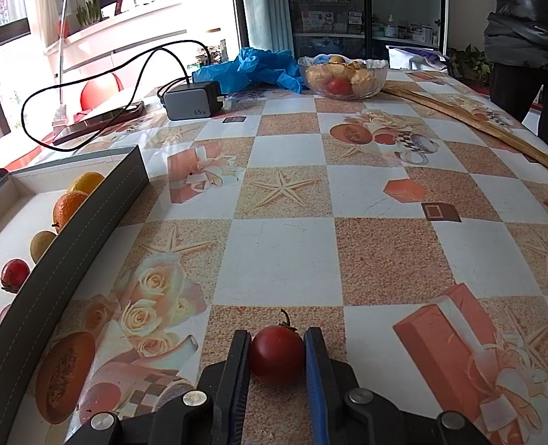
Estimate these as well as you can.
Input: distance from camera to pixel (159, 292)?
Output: about 14.9 cm
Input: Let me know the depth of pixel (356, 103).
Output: about 36.1 cm
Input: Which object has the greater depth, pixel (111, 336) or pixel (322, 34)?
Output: pixel (322, 34)
